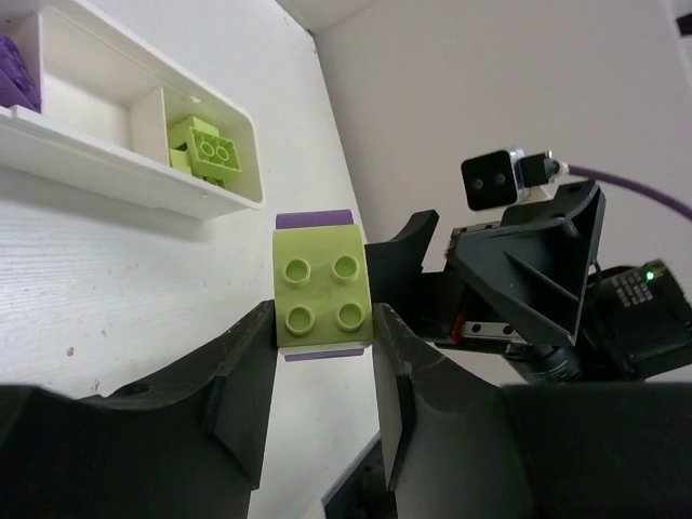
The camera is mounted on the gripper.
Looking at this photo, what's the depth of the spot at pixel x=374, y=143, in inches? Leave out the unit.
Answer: 32.0
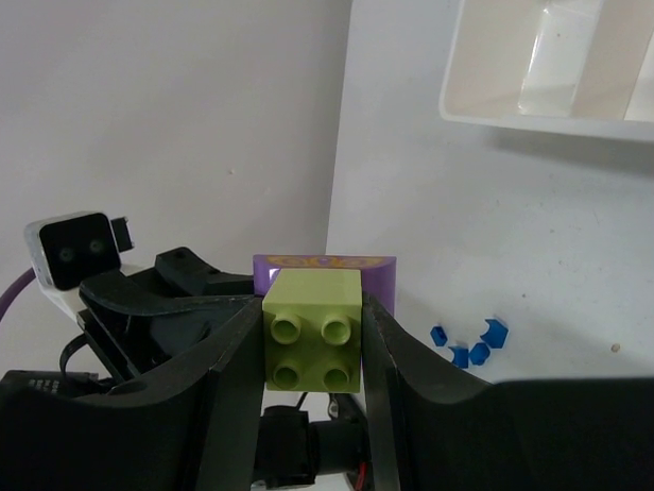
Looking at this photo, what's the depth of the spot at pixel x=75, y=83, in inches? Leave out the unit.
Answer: 25.2
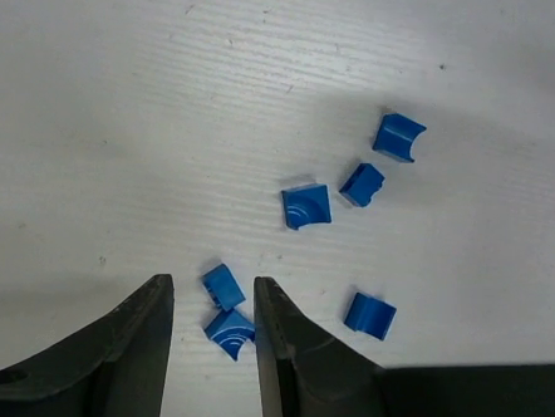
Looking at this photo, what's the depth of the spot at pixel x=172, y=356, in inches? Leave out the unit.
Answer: 7.6
